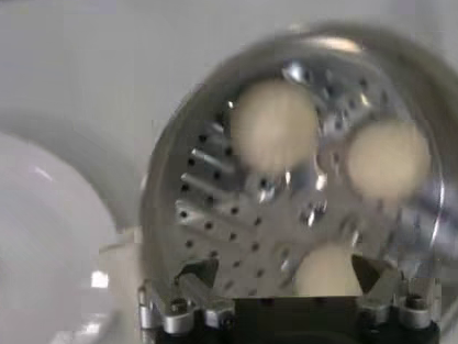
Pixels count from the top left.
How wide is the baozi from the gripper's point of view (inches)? 2.9 in
